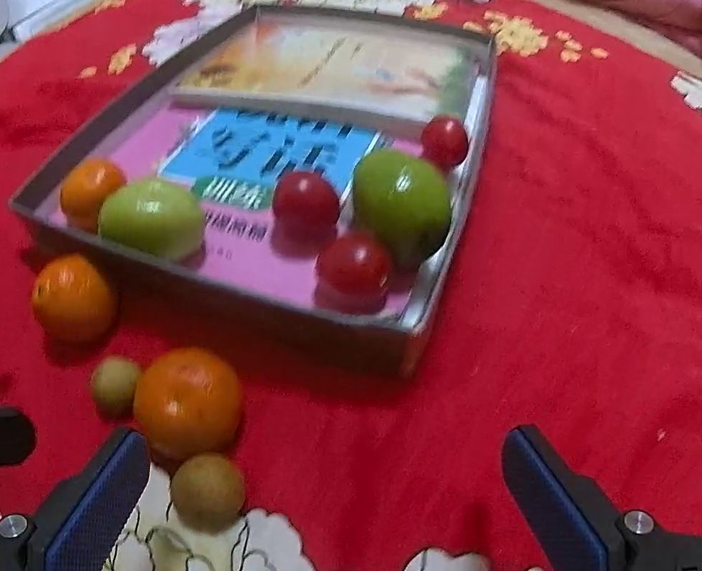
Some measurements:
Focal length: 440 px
how far away is the surface at x=40, y=189 from the camera in this shot
[cm] Roughly is fine.
approx. 20 cm

Give the depth of the surface at x=211, y=529 relative to the camera. [cm] Roughly is fine.
approx. 13 cm

Does the surface at x=469, y=243 appear closer to the camera than the surface at x=216, y=122 in this picture? (Y/N)
Y

Which is closer to where the photo was taken from, the surface at x=150, y=254 or the surface at x=597, y=504?
the surface at x=597, y=504

what's the real distance the surface at x=597, y=504 to the surface at x=469, y=243
[cm] Roughly is fine.
approx. 15 cm

the depth at the surface at x=309, y=244? [cm] Roughly is fine.
approx. 20 cm

